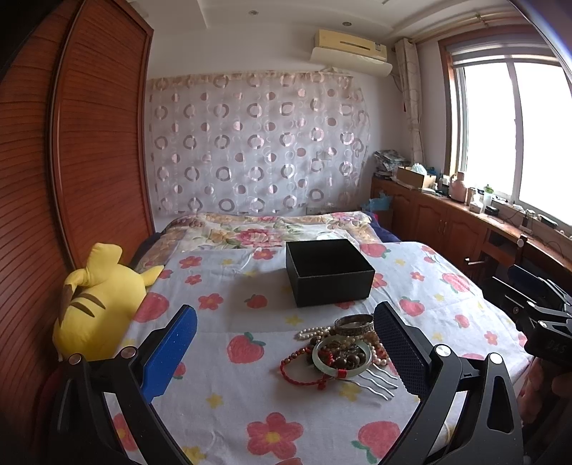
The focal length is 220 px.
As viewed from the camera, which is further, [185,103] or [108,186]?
[185,103]

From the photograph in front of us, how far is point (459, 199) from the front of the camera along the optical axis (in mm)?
1331

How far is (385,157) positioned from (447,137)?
74.2cm

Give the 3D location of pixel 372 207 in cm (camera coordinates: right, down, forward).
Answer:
(80.3, -33.0, 190.8)

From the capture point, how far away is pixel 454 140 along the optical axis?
1437mm

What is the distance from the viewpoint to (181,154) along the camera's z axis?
187.1cm

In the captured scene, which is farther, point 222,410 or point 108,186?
point 108,186

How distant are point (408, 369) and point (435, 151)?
93.06 inches

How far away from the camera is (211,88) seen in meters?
1.65

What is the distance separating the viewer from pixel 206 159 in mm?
1943

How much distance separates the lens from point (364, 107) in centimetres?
191.3

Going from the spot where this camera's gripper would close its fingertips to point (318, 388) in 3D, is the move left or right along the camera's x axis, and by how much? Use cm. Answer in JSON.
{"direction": "right", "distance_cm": 3.7}

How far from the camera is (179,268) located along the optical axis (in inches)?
17.15

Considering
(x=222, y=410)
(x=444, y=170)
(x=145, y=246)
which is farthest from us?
(x=444, y=170)

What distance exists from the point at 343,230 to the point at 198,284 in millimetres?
1104

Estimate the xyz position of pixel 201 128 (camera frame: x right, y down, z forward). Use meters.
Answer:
(-0.813, -1.107, 1.806)

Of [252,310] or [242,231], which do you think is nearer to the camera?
[252,310]

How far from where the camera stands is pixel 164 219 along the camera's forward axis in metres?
2.09

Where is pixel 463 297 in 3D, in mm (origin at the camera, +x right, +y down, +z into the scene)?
(356, 108, 325)

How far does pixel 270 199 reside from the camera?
2.22 m

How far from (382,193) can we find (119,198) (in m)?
2.23

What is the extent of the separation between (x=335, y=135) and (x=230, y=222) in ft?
4.69

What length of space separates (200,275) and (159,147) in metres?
2.03

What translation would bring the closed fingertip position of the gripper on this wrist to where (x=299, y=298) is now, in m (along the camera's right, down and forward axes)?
(0.021, 0.048, 0.196)

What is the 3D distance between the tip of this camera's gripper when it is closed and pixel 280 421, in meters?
0.15

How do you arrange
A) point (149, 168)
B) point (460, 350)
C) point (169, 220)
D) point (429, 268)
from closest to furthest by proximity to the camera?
point (460, 350) < point (429, 268) < point (149, 168) < point (169, 220)

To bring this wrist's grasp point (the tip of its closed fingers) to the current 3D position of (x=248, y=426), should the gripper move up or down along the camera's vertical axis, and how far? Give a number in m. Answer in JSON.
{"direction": "down", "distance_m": 0.149}
